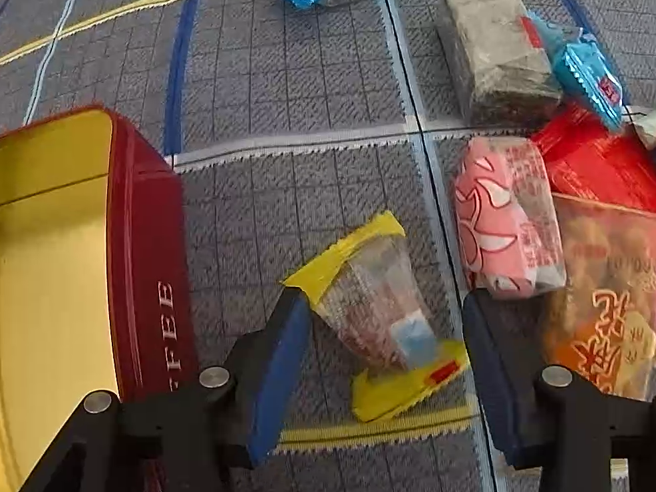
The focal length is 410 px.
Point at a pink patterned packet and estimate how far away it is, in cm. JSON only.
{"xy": [505, 215], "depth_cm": 11.8}
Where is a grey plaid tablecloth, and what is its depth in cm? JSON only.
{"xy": [285, 75], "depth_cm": 17.0}
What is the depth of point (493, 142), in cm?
12.6
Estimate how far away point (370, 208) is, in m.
0.149
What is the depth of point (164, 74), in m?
0.169
